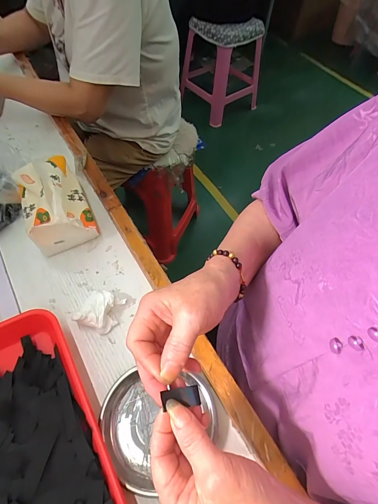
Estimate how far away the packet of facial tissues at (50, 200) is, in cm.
47.8
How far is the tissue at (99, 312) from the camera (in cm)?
41.7
